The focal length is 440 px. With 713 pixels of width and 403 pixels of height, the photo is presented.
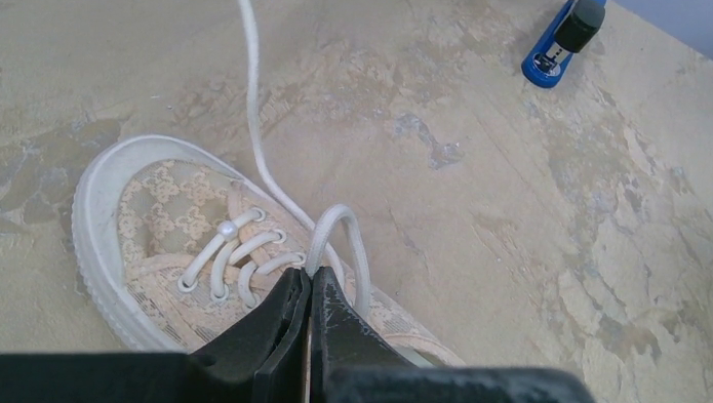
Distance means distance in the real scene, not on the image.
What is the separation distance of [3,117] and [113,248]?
14.2 centimetres

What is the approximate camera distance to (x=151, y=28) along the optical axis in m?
0.318

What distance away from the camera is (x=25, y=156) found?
9.72 inches

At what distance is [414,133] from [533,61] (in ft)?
0.519

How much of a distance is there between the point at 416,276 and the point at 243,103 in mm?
168

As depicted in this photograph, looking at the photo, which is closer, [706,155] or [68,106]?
[68,106]

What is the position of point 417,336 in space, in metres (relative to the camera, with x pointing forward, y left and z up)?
(0.187, -0.025, -0.057)

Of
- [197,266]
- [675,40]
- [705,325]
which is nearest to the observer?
[197,266]

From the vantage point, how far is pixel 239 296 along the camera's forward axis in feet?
0.617

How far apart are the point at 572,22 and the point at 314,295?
0.363m

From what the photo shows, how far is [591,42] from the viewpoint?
1.543 feet

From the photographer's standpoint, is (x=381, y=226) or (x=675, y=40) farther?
(x=675, y=40)

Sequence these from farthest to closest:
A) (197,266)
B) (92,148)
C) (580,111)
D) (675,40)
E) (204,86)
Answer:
1. (675,40)
2. (580,111)
3. (204,86)
4. (92,148)
5. (197,266)

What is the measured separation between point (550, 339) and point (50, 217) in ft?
1.014

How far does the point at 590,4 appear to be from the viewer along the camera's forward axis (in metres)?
0.392

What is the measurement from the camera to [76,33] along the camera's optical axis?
298mm

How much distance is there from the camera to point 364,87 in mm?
349

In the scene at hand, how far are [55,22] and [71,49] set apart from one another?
2.8 centimetres

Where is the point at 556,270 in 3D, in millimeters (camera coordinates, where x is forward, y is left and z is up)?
(316, -140, -48)

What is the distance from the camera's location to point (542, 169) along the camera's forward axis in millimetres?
359

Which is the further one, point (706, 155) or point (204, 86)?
point (706, 155)

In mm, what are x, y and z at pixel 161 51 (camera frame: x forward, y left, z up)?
(311, 141, 108)

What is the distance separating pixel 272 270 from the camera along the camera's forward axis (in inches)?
7.68
